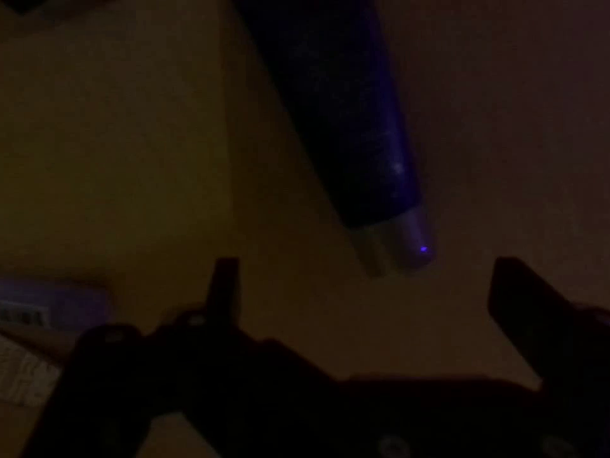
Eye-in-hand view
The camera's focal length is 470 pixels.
Query: How far back from the lens is the surface at 275,250?
Result: 20.1 centimetres.
Query: More than 11 centimetres between the camera and the surface at 247,198? Answer yes or no.
Result: Yes.
Query: what is distance between the surface at 275,250 and the surface at 412,352
Result: 8.3 centimetres.
Query: how far apart the surface at 389,40 and the surface at 247,198
Result: 8.1 centimetres.
Query: what depth is the surface at 516,161 at
Result: 19.4 centimetres.
Query: Estimate the distance that separates the surface at 431,198 and the surface at 303,161.
Result: 5.6 centimetres.
Query: When you look at this picture and think about how far things are from the camera, which would you say is nearer, the surface at 303,161 or the surface at 412,352?
Result: The surface at 303,161.
